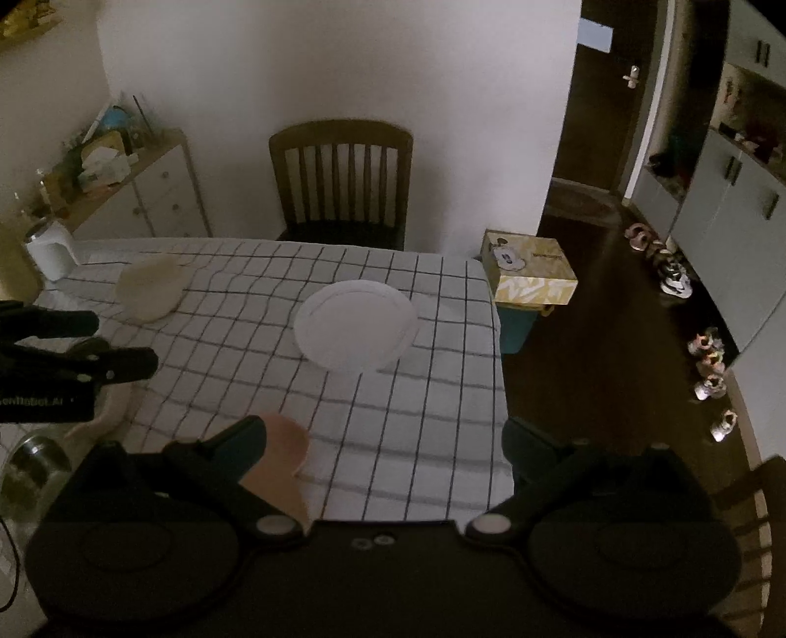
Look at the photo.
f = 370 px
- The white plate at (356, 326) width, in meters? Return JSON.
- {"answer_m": 0.162}
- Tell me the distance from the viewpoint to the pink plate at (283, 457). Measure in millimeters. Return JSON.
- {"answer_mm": 328}
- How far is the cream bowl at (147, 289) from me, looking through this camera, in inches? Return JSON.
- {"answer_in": 18.8}
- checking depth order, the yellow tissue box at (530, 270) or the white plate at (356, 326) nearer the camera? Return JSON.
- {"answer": "white plate"}
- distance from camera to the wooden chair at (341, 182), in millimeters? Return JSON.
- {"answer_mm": 1159}
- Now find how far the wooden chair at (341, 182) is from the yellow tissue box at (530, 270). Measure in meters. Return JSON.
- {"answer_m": 0.687}
